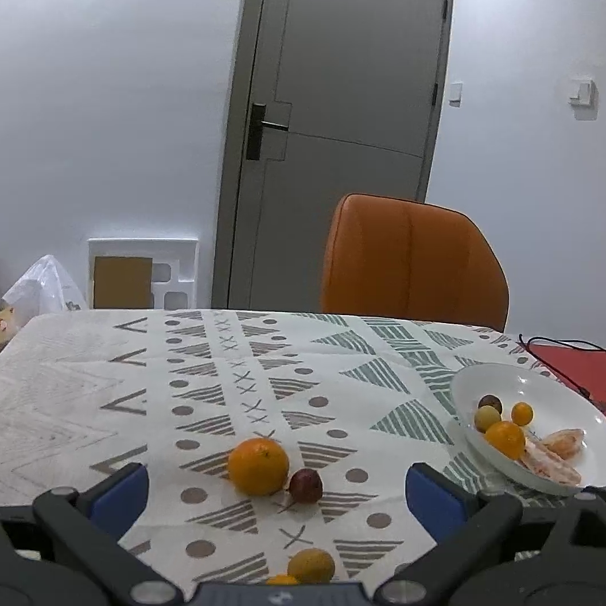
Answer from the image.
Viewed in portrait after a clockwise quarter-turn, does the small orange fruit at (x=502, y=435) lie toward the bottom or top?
Bottom
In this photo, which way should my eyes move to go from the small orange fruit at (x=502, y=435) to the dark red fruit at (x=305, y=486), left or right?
Left
